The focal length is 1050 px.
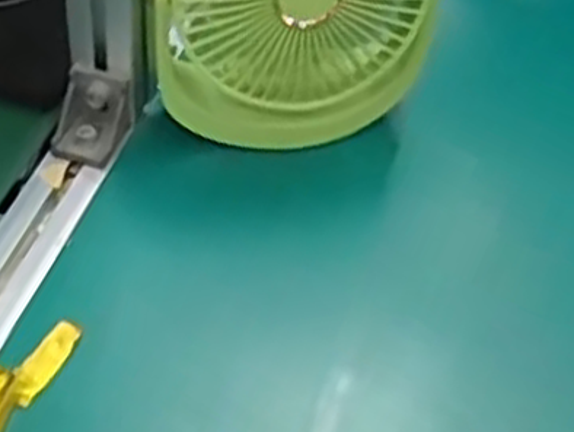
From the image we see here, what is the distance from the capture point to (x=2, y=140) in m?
0.638

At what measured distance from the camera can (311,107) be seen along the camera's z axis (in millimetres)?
611

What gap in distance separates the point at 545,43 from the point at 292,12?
0.899ft

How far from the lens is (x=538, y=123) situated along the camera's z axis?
0.777 metres

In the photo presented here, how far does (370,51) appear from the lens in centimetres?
62.5

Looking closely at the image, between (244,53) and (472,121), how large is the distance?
225 millimetres

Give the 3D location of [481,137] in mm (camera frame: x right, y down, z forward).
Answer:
(142, -58, 772)

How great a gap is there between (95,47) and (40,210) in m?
0.099

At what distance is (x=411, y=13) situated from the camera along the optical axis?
1.970 feet

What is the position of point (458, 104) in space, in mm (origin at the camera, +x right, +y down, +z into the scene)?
(125, -82, 771)

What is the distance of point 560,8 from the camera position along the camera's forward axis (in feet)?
2.599

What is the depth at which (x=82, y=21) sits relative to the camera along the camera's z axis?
595mm

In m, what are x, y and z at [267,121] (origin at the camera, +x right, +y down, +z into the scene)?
(-0.012, -0.056, 0.621)

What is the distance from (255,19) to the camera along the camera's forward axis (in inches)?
22.70

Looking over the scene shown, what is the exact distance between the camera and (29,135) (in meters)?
0.632

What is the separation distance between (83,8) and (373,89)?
0.174 m

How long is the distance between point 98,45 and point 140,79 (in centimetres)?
3.1
